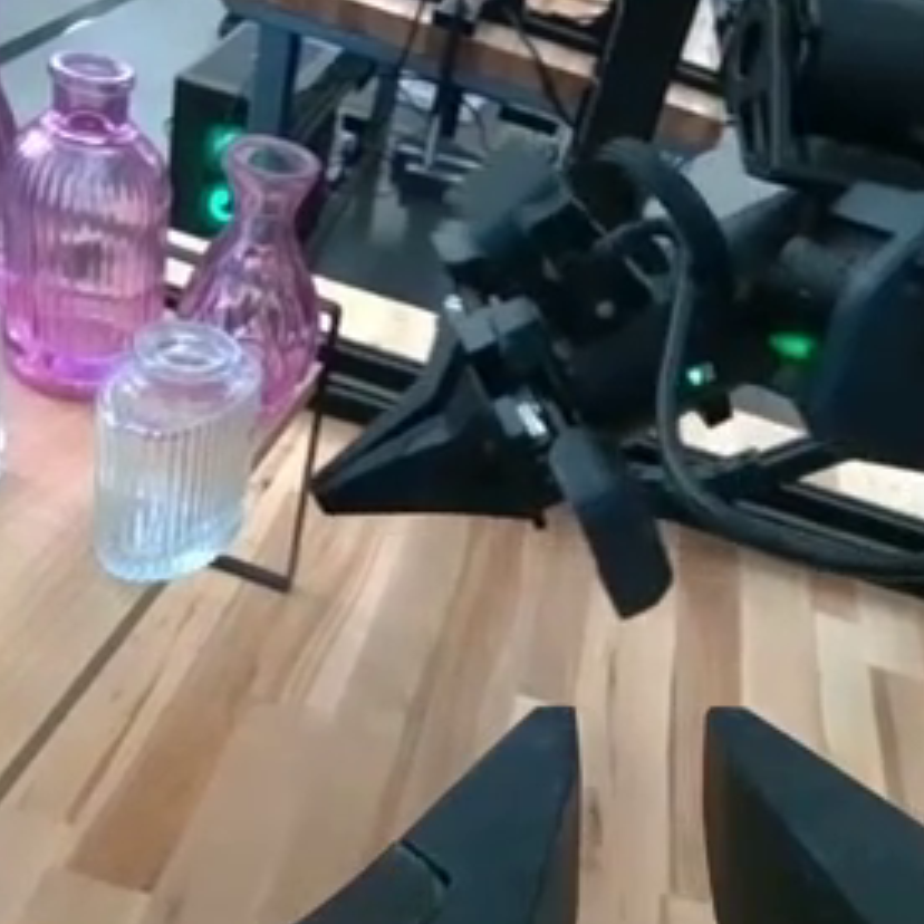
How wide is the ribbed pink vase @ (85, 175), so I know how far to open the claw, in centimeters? The ribbed pink vase @ (85, 175) is approximately 5.8 centimeters in width.
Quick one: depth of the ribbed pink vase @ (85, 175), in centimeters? The ribbed pink vase @ (85, 175) appears at a camera distance of 40.0 centimeters.
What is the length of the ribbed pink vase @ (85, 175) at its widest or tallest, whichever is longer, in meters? The longest side of the ribbed pink vase @ (85, 175) is approximately 0.130 meters.
